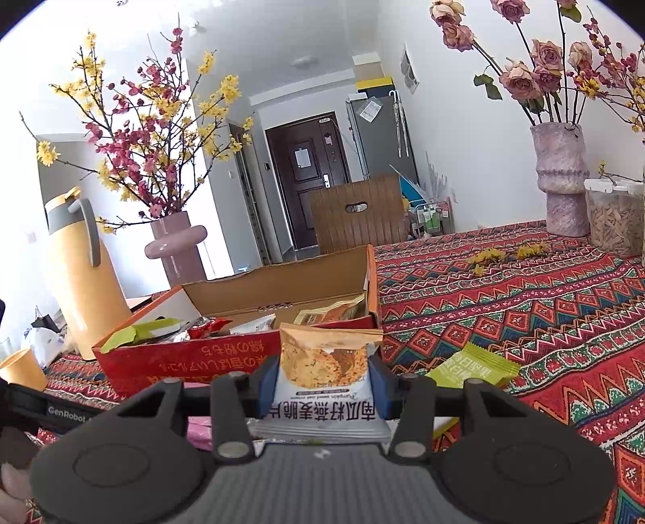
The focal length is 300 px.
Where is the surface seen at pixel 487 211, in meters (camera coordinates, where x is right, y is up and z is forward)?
(0.792, 0.387, 1.256)

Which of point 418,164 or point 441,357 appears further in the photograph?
point 418,164

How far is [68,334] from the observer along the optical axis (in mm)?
487

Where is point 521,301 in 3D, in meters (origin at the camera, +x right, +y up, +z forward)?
(0.230, -0.012, 0.294)

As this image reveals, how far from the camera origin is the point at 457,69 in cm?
103.0

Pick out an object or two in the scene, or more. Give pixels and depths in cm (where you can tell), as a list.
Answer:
- textured vase [560, 181]: 42.4 cm
- lidded jar [613, 218]
- red cardboard box [194, 363]: 24.5 cm
- green packet [472, 367]: 19.7 cm
- orange-and-white snack packet [327, 375]: 12.6 cm

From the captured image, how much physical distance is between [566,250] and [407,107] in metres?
2.54

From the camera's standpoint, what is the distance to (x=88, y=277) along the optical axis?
405 millimetres

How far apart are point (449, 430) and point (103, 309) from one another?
0.54 meters

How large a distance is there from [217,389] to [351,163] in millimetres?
4781

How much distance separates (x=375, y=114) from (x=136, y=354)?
10.216 feet

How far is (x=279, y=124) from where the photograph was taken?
407.5 centimetres

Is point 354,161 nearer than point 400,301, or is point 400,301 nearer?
point 400,301

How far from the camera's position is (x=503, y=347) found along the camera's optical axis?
0.768 ft

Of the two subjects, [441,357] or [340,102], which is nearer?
[441,357]

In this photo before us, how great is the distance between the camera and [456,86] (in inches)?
44.76

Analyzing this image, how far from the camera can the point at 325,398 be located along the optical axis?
4.53 inches

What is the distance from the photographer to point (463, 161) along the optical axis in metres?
1.42
